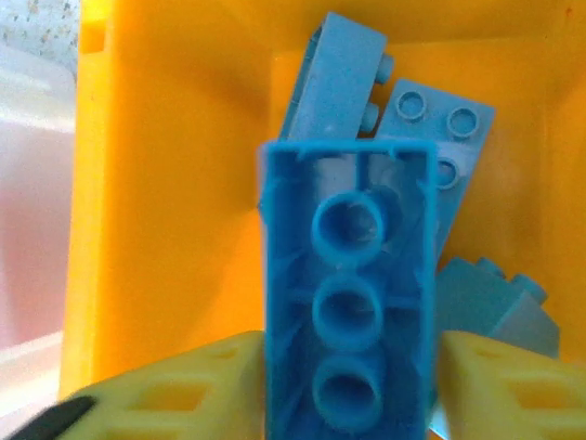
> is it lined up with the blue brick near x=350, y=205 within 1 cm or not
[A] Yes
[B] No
[B] No
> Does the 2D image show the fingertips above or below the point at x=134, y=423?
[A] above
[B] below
[A] above
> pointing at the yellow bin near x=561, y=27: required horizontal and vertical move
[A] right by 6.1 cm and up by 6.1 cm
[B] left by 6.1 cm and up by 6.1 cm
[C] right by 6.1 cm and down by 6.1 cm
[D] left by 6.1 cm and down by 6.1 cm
[A] right by 6.1 cm and up by 6.1 cm
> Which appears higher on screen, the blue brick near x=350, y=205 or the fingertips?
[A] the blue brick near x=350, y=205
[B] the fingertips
[A] the blue brick near x=350, y=205
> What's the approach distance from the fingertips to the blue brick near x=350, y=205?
0.8 cm
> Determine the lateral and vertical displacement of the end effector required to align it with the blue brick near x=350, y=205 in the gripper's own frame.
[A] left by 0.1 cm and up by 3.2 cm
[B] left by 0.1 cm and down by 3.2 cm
[A] left by 0.1 cm and up by 3.2 cm
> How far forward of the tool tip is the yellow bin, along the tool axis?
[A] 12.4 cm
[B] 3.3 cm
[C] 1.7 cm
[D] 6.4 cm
[D] 6.4 cm
